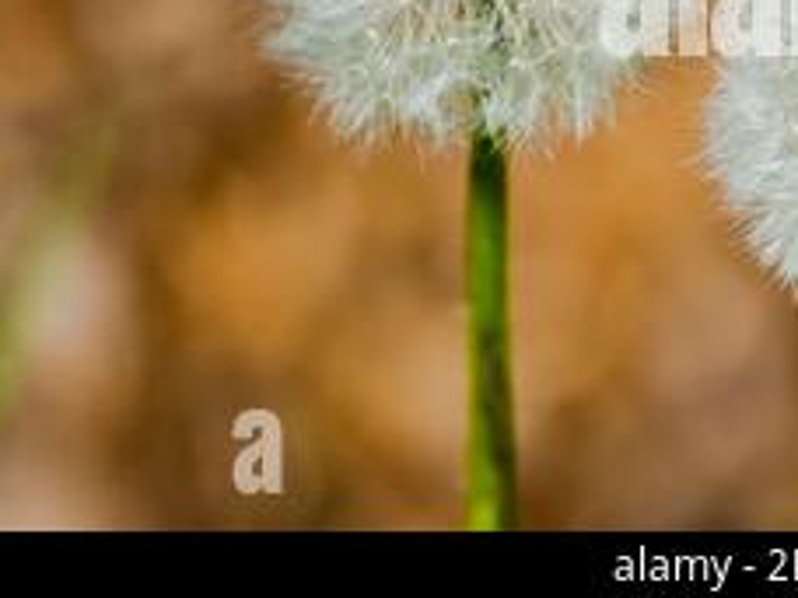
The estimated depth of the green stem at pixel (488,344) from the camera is 12.8 inches.
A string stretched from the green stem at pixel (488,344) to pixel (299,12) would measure 1.3 inches.
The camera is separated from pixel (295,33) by 12.6 inches.
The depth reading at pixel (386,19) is 12.5 inches.
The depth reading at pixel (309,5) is 12.6 inches.
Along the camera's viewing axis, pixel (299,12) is 12.7 inches out.
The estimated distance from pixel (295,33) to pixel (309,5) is 0.1 inches.
